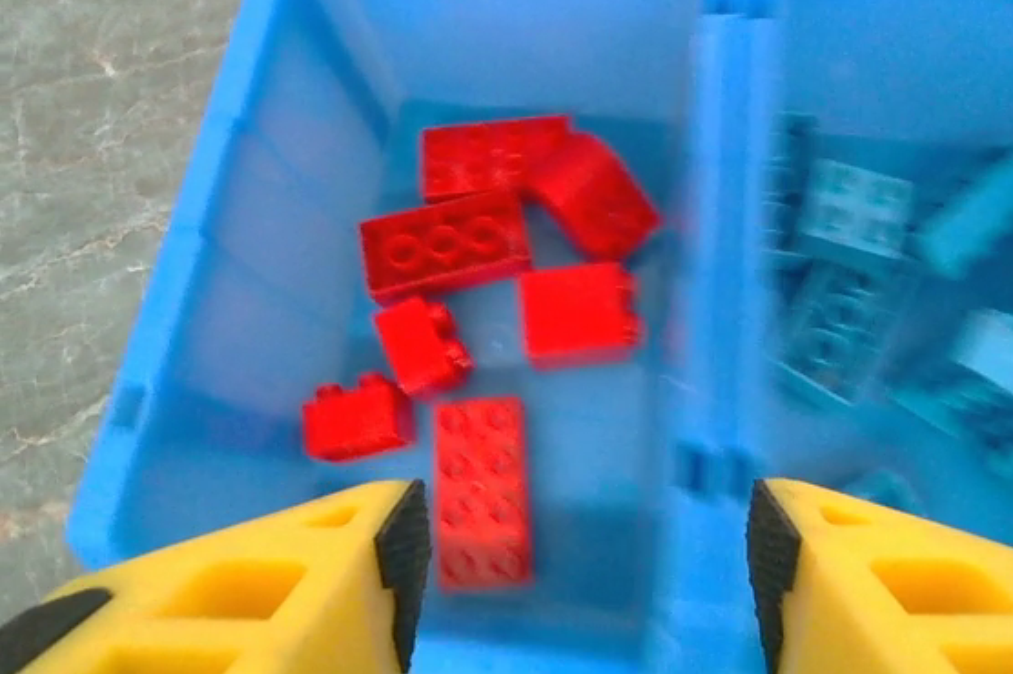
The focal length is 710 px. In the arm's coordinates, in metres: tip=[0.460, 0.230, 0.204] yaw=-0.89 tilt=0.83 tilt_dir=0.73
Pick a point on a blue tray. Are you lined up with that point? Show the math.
Blue tray: pixel (671, 24)
Where the gripper would land, going straight down: (615, 519)
Error right in the image ≈ 0.025 m
Error up in the image ≈ 0.169 m
Image right, in the arm's axes = (cos(yaw), sin(yaw)) = (cos(-0.89), sin(-0.89)) = (0.629, -0.777)
Image up, in the arm's axes = (-sin(yaw), cos(yaw)) = (0.777, 0.629)
Move = error right × image right + error up × image up = 0.025 × (0.629, -0.777) + 0.169 × (0.777, 0.629) = (0.147, 0.087) m
Goal = tip + move = (0.460, 0.230) + (0.147, 0.087) = (0.607, 0.317) m
Length of the move = √(0.147² + 0.087²) = 0.171 m
Lined up (within 0.02 m)? 0.171 ≥ 0.02, so no
